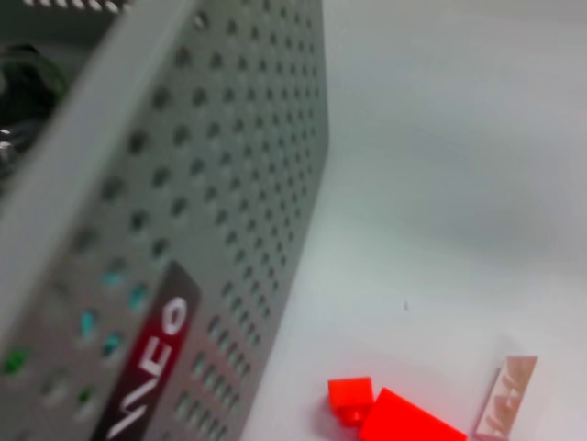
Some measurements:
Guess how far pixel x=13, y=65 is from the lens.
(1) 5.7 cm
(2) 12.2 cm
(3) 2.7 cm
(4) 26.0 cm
4
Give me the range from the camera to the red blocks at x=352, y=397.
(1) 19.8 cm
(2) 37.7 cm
1
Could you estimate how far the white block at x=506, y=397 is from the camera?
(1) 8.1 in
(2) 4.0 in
1
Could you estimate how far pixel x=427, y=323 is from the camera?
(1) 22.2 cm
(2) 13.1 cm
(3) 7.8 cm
1
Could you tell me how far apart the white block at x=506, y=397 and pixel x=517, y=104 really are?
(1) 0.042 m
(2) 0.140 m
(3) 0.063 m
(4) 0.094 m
2
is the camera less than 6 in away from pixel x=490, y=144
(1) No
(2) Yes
1
